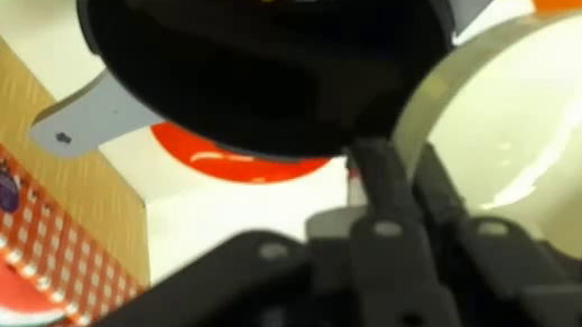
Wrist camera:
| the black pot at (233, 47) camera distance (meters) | 0.321 |
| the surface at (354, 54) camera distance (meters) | 0.313 |
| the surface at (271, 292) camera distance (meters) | 0.116 |
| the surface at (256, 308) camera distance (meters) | 0.114 |
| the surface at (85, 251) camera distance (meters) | 0.399 |
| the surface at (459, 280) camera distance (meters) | 0.128 |
